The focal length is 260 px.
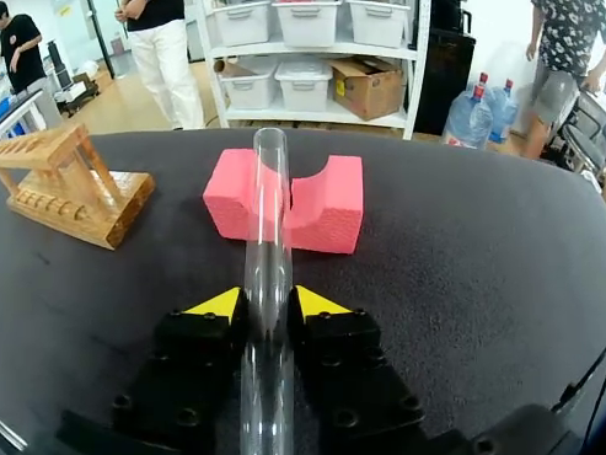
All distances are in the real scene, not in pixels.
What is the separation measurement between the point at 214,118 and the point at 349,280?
188.5 centimetres

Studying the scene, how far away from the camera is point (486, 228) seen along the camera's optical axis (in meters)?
0.158

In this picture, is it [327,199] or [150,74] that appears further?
[150,74]

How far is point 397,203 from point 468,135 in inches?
52.30

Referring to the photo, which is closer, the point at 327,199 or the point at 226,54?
the point at 327,199

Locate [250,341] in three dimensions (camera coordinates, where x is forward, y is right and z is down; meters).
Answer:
(0.101, -0.021, 0.048)

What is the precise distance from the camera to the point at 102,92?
97.98 inches

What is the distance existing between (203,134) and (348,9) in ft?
4.446

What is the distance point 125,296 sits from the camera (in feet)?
0.429

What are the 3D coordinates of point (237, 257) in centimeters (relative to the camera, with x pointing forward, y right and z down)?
(15.1, -3.8, 1.8)

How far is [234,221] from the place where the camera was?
5.76 inches

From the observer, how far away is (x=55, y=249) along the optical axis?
0.480ft

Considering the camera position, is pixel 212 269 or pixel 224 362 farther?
pixel 212 269

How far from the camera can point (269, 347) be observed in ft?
0.327

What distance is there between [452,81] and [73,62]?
17.375ft

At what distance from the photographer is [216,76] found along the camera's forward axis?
1.227 metres

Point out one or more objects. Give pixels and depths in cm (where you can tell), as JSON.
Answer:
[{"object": "pink foam block", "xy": [328, 204], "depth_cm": 12.5}, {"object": "clear test tube", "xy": [268, 193]}]

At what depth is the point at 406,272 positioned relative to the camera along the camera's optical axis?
0.143 meters
